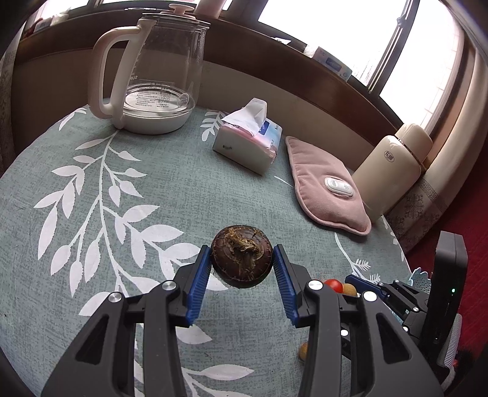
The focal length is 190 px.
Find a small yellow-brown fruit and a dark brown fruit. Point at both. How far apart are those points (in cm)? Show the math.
Small yellow-brown fruit: pixel (348, 288), depth ≈ 17.4 cm
Dark brown fruit: pixel (241, 248), depth ≈ 10.9 cm
Gap across the image ≈ 14.2 cm
Depth gap = 17.4 − 10.9 = 6.5 cm
Total distance = √(gap across the image² + depth gap²) = √(14.2² + 6.5²) = 15.6 cm
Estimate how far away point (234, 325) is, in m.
0.13
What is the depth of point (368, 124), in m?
0.48
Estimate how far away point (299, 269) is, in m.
0.09
